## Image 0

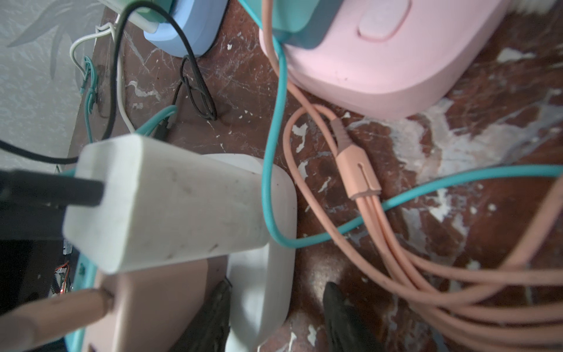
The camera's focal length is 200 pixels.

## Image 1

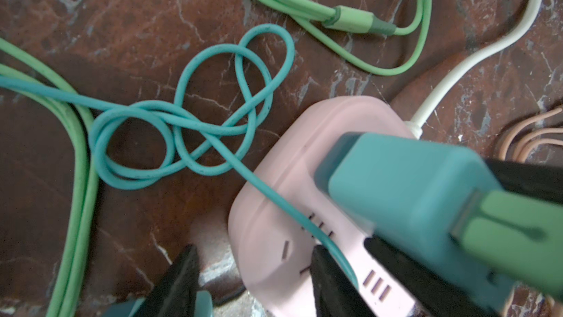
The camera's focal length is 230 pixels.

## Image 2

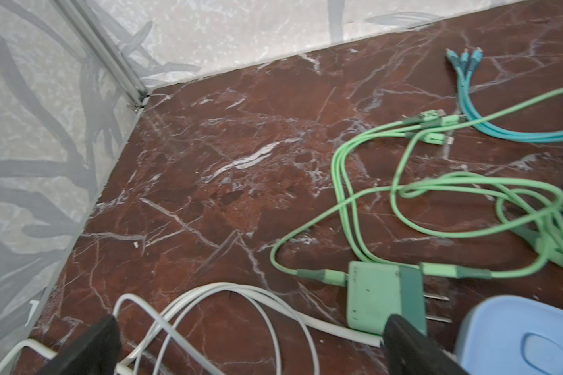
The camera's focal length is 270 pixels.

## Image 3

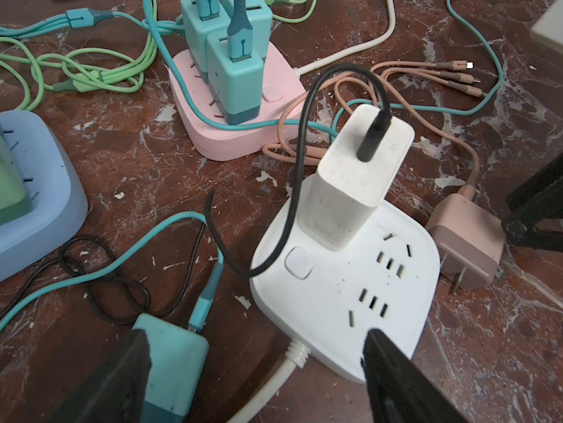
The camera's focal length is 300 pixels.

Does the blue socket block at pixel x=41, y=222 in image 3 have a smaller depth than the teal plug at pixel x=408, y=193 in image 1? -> No
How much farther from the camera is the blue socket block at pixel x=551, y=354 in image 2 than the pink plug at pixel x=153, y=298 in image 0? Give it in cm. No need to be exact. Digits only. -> 7
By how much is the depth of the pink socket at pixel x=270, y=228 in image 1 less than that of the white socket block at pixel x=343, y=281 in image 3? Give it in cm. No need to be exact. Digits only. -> 8
